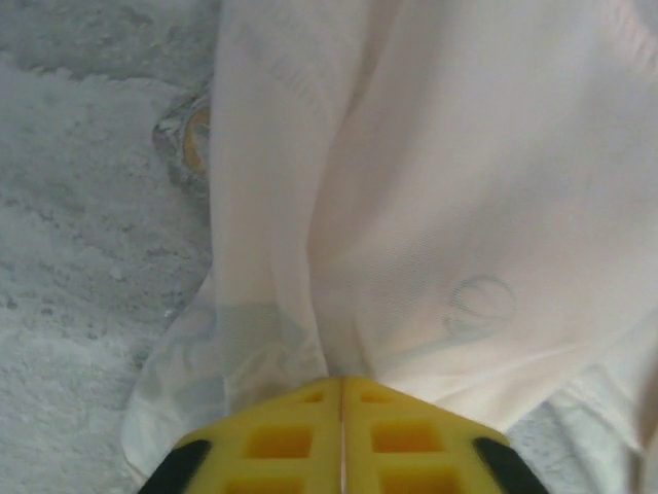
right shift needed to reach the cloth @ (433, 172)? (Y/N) Y
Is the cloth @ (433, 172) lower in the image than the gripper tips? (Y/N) N.
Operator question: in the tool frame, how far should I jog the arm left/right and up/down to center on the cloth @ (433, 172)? Move 0.023 m to the right and 0.045 m up.
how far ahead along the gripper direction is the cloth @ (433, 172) 0.030 m ahead.
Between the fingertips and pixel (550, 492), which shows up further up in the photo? In the photo, the fingertips appear further up.
